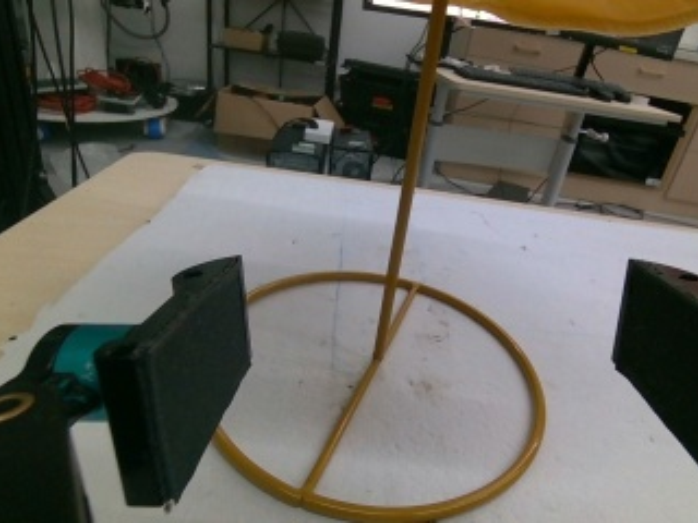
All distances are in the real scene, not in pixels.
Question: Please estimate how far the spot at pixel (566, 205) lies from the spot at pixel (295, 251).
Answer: ~2644 millimeters.

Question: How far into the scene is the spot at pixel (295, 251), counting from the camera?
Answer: ~330 millimeters.

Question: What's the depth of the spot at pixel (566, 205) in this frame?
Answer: ~2622 millimeters.

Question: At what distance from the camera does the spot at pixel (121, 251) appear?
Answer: ~305 millimeters.

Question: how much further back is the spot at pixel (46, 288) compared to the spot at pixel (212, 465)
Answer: ~109 millimeters.

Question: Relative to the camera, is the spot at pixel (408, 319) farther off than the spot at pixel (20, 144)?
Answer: No.

